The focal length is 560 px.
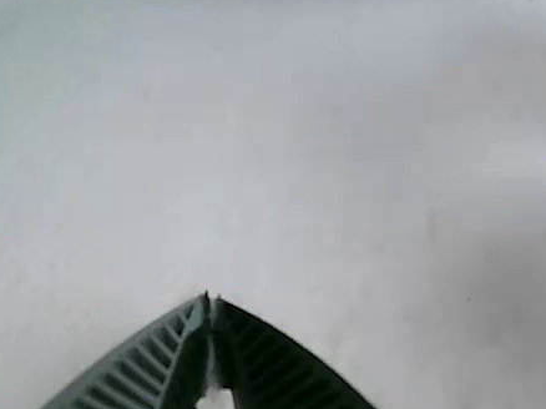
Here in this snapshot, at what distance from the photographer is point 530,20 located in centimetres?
33.2

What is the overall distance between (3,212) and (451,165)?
236 mm

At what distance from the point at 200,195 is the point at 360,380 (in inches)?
4.93

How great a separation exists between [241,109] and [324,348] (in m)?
0.161

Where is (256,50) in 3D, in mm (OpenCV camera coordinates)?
(-11, -100, 367)

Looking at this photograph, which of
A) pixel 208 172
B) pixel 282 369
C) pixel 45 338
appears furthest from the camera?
pixel 208 172

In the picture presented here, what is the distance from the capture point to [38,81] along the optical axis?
390mm

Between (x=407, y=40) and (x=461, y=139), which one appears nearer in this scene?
(x=461, y=139)

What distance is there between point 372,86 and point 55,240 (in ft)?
0.624

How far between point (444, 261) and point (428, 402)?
0.197 feet

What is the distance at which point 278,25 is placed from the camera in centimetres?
38.1

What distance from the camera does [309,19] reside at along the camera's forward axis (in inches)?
14.95

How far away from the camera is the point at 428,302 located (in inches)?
8.81

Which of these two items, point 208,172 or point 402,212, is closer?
point 402,212

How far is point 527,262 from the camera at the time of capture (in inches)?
8.98

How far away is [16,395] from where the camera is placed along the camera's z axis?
0.228 m

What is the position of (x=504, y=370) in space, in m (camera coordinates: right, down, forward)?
(0.080, 0.058, 0.202)

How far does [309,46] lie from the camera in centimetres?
35.8

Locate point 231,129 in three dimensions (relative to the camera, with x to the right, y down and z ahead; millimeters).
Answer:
(-24, -43, 317)

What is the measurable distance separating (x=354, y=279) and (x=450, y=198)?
0.196 ft

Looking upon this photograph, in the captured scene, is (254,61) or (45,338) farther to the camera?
(254,61)

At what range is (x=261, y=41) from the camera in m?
0.372

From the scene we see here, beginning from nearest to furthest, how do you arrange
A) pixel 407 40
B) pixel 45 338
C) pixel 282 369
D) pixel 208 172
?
pixel 282 369, pixel 45 338, pixel 208 172, pixel 407 40
